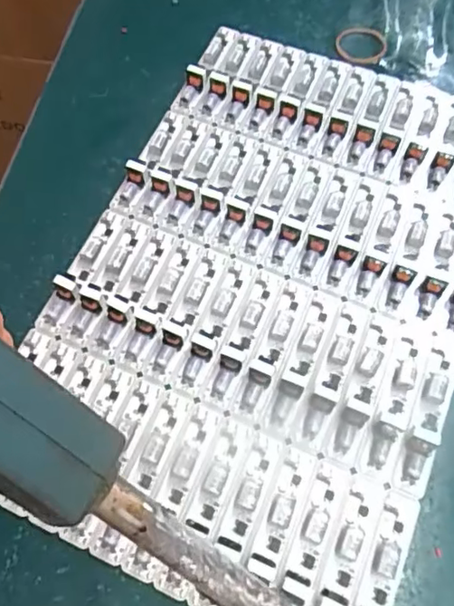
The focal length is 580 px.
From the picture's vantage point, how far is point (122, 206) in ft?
1.028

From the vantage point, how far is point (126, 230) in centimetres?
30.9

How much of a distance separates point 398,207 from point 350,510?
0.153 meters

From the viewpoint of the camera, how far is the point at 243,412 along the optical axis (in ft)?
0.888

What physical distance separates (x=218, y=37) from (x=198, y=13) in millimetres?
30

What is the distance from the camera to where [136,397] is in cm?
27.3

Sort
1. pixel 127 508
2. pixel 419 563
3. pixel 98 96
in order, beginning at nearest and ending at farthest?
pixel 127 508, pixel 419 563, pixel 98 96

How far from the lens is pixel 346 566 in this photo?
24.3 centimetres

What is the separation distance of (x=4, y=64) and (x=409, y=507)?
84.6cm

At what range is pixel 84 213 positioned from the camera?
12.33 inches

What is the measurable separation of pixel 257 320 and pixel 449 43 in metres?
0.224

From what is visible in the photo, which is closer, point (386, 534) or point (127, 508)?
point (127, 508)

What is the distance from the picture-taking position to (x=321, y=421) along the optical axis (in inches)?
10.41

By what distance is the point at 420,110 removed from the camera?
1.080 feet

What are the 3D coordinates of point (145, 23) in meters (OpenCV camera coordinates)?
(-0.054, -0.183, 0.369)

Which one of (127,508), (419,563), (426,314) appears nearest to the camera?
(127,508)

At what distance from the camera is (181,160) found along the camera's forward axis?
1.061 feet

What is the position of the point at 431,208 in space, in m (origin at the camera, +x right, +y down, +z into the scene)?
(0.108, -0.050, 0.307)

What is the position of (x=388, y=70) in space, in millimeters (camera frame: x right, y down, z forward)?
(98, -141, 347)

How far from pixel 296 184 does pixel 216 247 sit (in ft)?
0.188

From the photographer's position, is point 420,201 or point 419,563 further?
point 420,201

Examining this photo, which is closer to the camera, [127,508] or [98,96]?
[127,508]

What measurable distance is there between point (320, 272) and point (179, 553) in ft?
0.530
